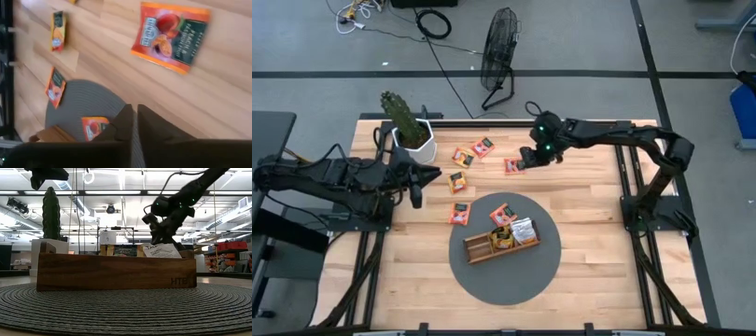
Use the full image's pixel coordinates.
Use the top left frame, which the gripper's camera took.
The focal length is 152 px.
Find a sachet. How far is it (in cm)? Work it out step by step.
Location: (171, 37)
Edges: (139, 29), (201, 42)
Apparent span = √((201 - 139)² + (42 - 29)²) = 63 px
Physical span ≈ 6.7 cm
Distance from the camera = focal length × physical span / apparent span = 152 × 6.7 / 63 = 16.2 cm
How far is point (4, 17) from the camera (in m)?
0.42
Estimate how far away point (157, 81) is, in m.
0.19
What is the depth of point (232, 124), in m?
0.15
